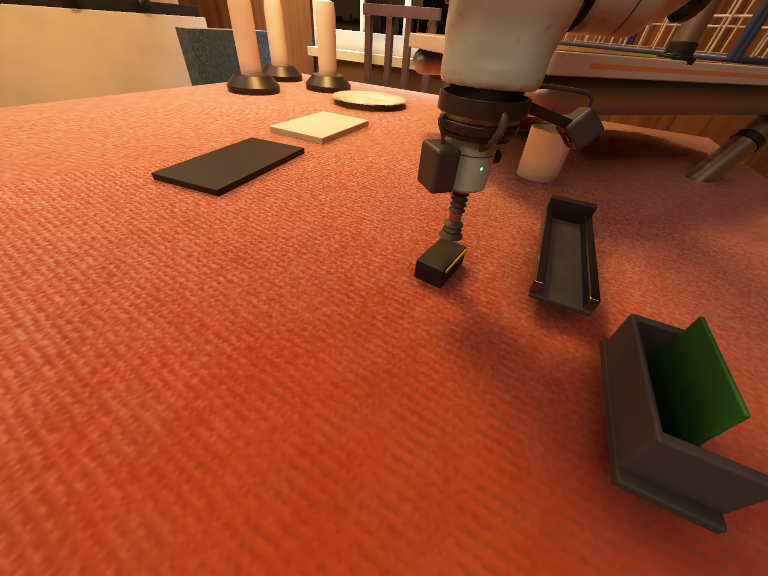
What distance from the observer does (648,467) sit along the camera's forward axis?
0.166m

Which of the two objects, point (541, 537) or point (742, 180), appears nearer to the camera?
point (541, 537)

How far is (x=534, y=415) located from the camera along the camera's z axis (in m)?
0.227

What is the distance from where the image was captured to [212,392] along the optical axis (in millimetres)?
223

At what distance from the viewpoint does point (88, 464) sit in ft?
0.601

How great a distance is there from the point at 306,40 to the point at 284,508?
272.6 cm

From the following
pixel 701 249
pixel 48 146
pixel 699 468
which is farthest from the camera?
pixel 48 146

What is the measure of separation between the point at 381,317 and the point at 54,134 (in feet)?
2.661

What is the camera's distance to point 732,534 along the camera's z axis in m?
0.179

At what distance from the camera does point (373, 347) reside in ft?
0.867

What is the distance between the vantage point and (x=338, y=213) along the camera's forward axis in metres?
0.444

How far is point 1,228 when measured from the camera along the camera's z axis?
1.175 feet

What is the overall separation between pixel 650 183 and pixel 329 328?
75.6 centimetres

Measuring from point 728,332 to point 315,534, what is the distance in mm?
426

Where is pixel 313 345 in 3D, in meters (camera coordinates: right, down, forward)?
(-0.061, 0.050, 0.261)

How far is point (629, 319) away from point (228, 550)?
29.3 cm

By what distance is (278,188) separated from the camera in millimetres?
493

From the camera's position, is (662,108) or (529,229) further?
(662,108)

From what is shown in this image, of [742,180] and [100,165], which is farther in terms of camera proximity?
[742,180]

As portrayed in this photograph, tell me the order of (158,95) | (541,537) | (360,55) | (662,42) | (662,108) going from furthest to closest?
(360,55)
(662,42)
(158,95)
(662,108)
(541,537)

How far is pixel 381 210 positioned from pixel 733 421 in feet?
1.320

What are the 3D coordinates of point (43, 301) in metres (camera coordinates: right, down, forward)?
(-0.313, 0.012, 0.278)

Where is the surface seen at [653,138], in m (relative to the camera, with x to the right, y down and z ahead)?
(0.859, -0.476, 0.963)
